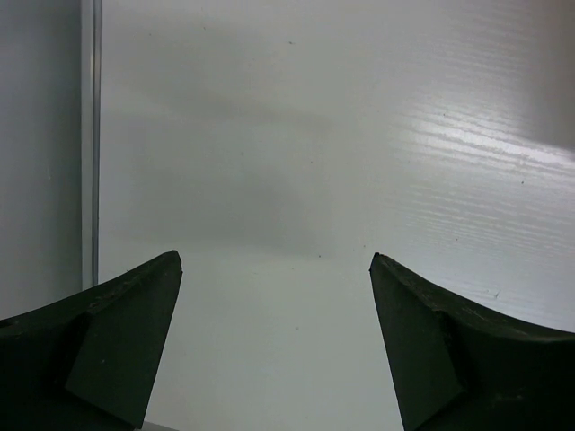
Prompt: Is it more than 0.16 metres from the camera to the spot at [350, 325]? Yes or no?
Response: Yes

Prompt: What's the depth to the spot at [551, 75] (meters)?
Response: 0.205 metres

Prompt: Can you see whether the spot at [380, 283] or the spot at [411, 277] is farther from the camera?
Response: The spot at [380, 283]

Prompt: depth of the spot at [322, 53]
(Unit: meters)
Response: 0.221 metres

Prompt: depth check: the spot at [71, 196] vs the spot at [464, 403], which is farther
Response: The spot at [71, 196]

